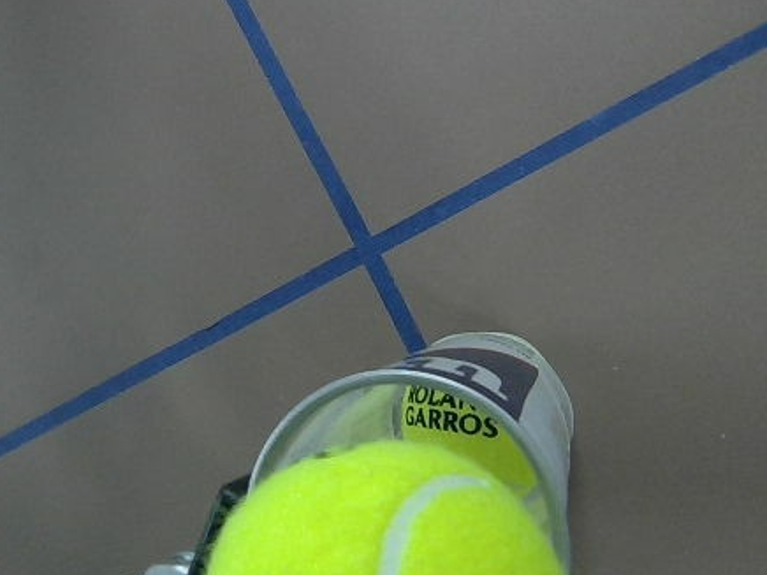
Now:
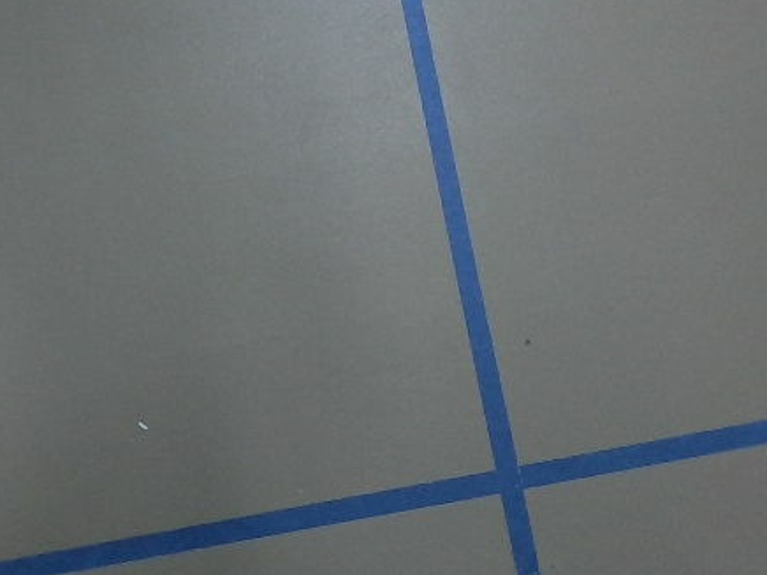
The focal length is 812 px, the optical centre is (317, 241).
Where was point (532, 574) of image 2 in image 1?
out of view
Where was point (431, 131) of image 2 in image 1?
out of view
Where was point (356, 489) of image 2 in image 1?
out of view
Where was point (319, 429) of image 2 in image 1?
out of view
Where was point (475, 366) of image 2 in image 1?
out of view
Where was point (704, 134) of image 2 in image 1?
out of view
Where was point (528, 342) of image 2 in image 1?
out of view
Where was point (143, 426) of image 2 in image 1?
out of view
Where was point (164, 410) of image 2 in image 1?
out of view
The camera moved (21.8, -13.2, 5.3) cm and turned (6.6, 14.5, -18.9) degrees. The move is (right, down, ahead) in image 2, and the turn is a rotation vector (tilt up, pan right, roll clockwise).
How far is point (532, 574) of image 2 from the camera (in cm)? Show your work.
Match in image 1: out of view, so can't triangulate
Estimated depth ≈ 34.7 cm
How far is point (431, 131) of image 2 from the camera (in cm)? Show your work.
Match in image 1: out of view, so can't triangulate
Estimated depth ≈ 39.1 cm
